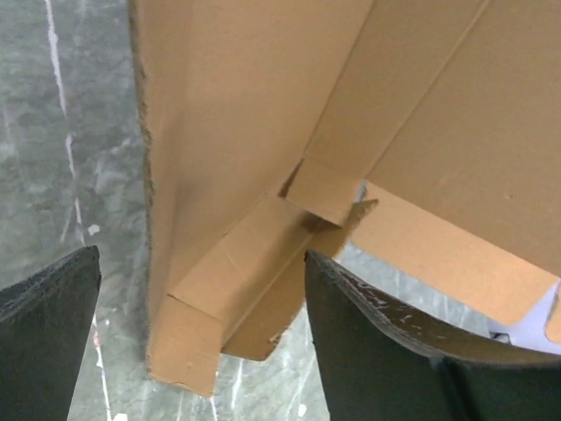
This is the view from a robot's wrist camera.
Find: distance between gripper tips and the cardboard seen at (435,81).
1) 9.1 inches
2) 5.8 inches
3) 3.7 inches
1
